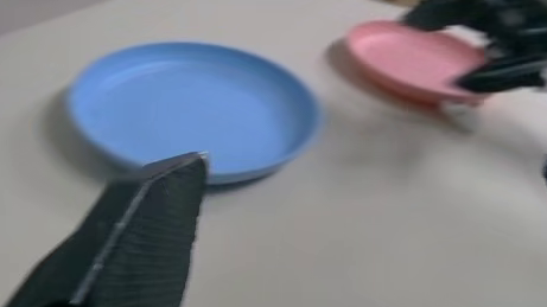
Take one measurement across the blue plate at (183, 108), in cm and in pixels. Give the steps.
Physical size ≈ 18.3 cm
Edges: (69, 85), (314, 136)
Apparent size = √((314 - 69)² + (136 - 85)²) = 250 px
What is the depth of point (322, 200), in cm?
33.0
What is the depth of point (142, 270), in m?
0.071
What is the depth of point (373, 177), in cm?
36.5
